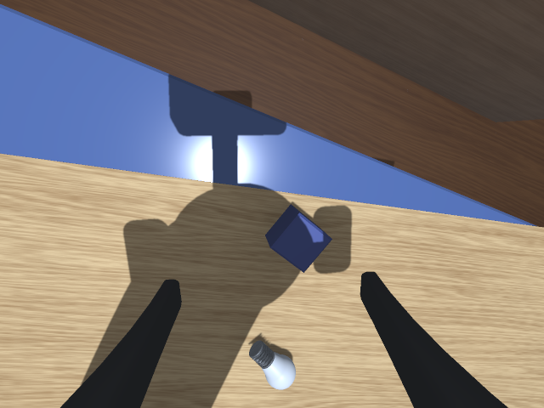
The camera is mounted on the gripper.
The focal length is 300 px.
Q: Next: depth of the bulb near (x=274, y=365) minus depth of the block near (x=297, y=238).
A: 2.9 centimetres
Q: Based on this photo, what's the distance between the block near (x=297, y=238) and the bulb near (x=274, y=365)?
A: 10.1 centimetres
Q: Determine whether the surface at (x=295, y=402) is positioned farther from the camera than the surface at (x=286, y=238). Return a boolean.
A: True
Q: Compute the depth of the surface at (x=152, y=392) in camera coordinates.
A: 22.5 centimetres
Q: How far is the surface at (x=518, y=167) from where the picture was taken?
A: 102.2 centimetres
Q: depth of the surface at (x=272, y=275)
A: 22.0 centimetres
